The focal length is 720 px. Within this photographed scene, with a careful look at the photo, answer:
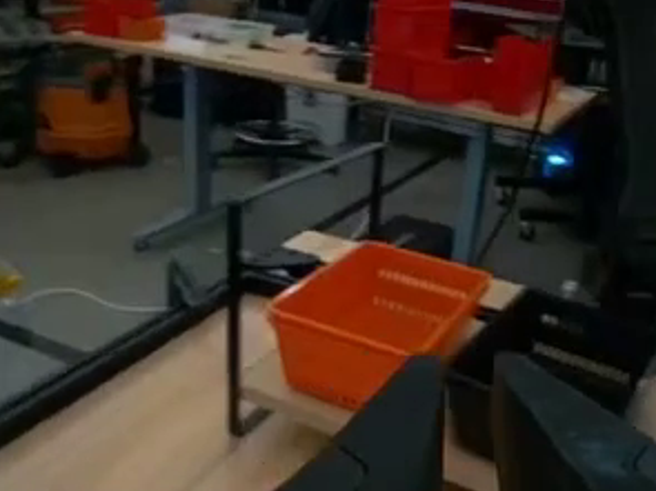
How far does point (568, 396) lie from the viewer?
0.275ft

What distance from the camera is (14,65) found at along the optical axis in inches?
145.99

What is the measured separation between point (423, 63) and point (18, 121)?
231.5cm

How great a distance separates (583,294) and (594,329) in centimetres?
4.2

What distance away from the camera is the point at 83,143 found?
11.923 ft

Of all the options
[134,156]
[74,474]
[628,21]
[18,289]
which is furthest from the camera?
[134,156]

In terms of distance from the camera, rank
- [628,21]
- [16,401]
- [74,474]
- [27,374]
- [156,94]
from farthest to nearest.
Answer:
1. [156,94]
2. [27,374]
3. [628,21]
4. [16,401]
5. [74,474]

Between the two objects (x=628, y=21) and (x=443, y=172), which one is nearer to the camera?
(x=628, y=21)

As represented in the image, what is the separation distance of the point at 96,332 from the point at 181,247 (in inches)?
28.73

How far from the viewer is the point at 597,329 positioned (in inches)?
21.83

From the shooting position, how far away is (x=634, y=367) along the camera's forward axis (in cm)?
54.1

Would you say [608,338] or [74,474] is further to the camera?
[608,338]

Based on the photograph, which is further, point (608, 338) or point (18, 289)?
point (18, 289)

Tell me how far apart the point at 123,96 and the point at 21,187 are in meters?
0.665

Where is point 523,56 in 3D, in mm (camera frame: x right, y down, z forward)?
(566, -544, 2034)

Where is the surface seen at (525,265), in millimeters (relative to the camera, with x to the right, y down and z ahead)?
(845, 85, 2992)

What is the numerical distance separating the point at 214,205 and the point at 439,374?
10.688 feet

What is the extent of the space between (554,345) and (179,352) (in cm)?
31.7

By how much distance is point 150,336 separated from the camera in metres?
0.629

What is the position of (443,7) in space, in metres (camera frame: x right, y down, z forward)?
(0.349, -0.708, 2.135)

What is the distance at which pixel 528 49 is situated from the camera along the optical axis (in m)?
2.029

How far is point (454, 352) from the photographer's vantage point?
497 mm

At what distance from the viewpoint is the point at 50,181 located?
3546mm
